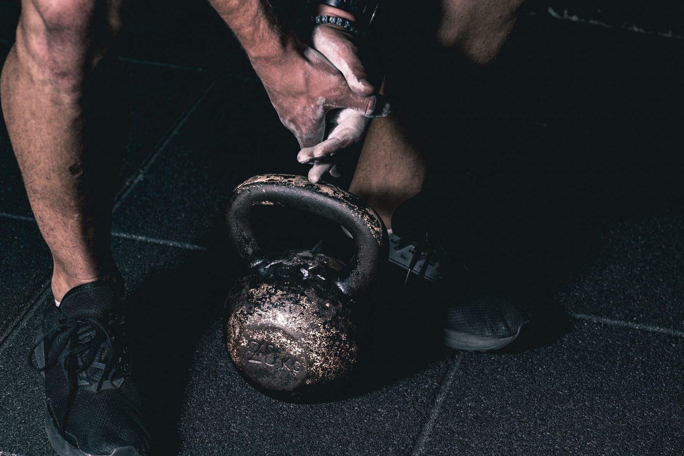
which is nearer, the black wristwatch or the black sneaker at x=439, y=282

black wristwatch

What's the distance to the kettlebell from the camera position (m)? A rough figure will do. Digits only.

1.1

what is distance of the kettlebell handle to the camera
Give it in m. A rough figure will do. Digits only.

1.1

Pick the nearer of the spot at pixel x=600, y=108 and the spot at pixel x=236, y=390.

spot at pixel x=236, y=390

